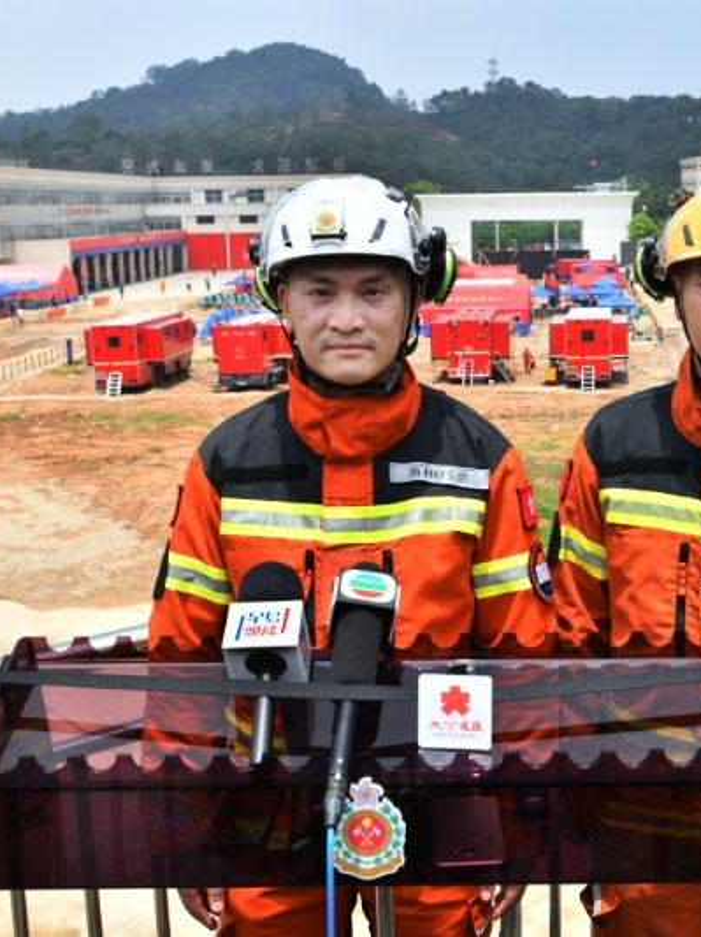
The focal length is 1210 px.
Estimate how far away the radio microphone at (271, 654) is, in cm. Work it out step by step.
Edges: (244, 576), (268, 757)
Actual span across the view ~ 31.2 cm
Apparent span = sqrt((268 - 244)**2 + (757 - 576)**2) = 183 px
Depth = focal length * actual span / apparent span = 1210 * 31.2 / 183 = 206.3 cm
